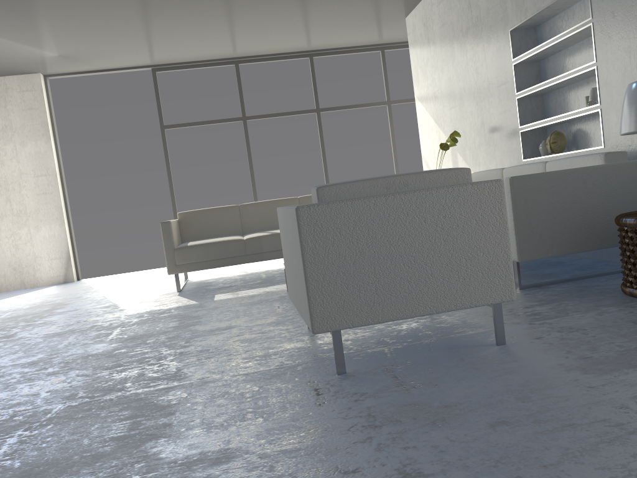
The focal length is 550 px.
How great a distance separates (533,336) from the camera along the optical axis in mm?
2046

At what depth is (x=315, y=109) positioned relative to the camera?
7.17 meters

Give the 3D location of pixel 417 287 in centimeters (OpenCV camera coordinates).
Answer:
(34, 17, 191)

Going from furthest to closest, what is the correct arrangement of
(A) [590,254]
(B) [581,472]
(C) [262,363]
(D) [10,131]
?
1. (D) [10,131]
2. (A) [590,254]
3. (C) [262,363]
4. (B) [581,472]

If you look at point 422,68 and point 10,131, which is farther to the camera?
point 10,131

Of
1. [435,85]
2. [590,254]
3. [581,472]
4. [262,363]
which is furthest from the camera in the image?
[435,85]

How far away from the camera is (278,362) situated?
2.14 metres

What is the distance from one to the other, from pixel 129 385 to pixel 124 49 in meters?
4.93

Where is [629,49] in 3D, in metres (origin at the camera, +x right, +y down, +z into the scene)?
(1.68, -1.02, 2.98)

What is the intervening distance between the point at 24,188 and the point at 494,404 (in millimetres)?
6493

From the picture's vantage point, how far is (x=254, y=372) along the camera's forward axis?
6.75 ft

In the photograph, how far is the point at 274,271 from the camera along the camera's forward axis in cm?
511

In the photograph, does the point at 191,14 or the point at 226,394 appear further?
the point at 191,14

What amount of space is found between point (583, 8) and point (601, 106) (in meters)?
0.81

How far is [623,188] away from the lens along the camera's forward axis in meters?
2.88

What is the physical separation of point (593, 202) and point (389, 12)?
12.8ft

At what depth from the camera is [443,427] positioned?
1.39 m

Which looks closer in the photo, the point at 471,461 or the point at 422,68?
the point at 471,461

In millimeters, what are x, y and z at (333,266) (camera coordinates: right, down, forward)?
(51, 91, 1861)

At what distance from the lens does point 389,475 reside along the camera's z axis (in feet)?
3.90

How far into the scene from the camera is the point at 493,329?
7.24 ft

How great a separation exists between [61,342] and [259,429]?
2025 mm

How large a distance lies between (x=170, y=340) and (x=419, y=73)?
175 inches
